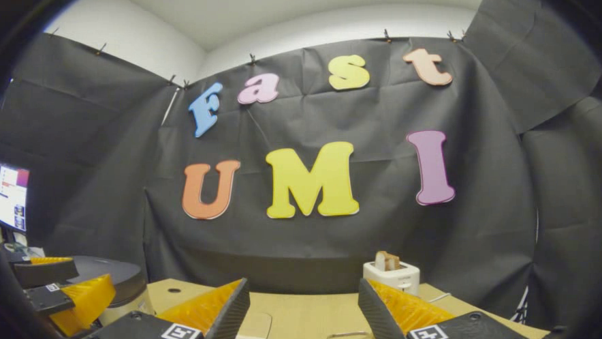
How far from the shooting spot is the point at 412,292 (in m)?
0.447

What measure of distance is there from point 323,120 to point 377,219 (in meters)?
0.486

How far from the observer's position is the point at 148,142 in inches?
41.94

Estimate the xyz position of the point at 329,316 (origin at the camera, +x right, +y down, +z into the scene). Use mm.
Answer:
(86, 476, 515)

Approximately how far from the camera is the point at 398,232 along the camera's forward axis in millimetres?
696

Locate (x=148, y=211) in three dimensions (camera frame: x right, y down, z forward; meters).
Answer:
(-0.808, 0.214, 0.962)

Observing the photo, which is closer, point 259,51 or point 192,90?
point 192,90

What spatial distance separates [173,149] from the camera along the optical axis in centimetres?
109.2

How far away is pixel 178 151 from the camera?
3.545 feet

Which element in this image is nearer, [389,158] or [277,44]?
[389,158]

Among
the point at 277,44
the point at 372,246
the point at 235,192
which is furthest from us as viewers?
the point at 277,44

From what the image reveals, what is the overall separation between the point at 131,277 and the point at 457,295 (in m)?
1.001

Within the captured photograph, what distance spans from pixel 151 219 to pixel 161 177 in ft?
0.834

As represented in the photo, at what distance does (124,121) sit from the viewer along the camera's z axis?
2.996 feet

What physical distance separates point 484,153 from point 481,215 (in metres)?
0.271

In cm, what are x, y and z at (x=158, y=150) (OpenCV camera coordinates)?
(-81.7, -15.7, 110.5)

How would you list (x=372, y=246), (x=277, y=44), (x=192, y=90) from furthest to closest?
1. (x=277, y=44)
2. (x=192, y=90)
3. (x=372, y=246)

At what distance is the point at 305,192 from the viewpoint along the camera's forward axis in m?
0.818

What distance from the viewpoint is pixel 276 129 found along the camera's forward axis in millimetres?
937

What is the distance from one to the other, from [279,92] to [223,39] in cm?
158.7

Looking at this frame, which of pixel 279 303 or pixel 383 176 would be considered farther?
pixel 383 176

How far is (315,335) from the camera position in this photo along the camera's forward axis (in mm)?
398

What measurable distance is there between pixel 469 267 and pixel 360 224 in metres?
0.481
